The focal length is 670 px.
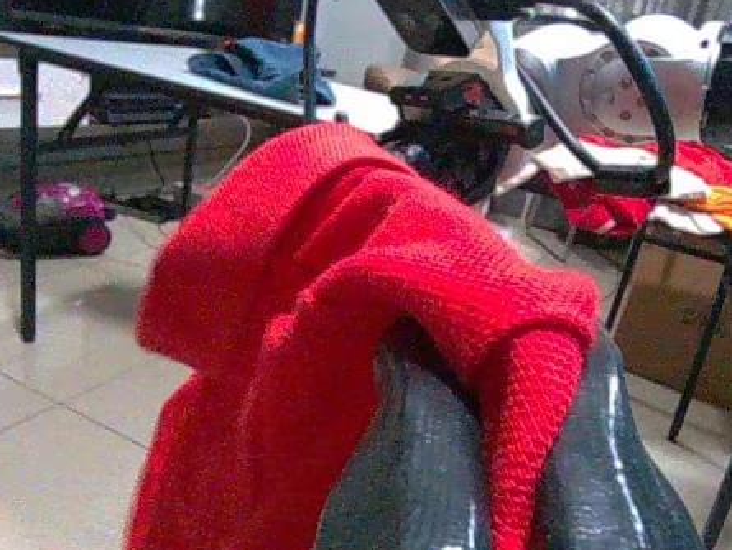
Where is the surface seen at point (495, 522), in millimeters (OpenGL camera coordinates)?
(12, -23, -59)

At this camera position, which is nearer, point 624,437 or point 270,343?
point 624,437

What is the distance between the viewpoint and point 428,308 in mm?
76

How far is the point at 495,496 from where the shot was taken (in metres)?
0.06

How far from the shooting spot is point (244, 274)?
0.14 meters

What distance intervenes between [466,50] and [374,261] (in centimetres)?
25.5

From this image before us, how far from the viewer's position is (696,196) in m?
0.97

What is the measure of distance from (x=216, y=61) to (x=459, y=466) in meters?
1.29

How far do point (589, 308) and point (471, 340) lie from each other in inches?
0.57

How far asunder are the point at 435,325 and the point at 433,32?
0.27m

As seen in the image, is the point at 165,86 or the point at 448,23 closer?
the point at 448,23

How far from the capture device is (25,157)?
4.227 feet

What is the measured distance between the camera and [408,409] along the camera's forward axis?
2.55 inches

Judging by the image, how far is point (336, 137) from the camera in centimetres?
14.8

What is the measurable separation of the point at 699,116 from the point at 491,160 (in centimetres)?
12.6

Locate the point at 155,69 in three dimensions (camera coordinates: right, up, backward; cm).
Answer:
(-36.0, 35.2, -119.1)

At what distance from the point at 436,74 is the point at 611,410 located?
0.30 m

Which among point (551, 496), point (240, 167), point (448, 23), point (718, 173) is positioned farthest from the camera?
point (718, 173)

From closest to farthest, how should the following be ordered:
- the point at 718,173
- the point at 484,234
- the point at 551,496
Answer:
the point at 551,496
the point at 484,234
the point at 718,173

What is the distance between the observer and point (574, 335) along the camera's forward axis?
6.9cm

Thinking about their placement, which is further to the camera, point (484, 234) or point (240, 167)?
point (240, 167)

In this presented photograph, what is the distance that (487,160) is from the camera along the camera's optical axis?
0.34 meters

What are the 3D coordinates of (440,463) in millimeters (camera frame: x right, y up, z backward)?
(7, -17, -59)
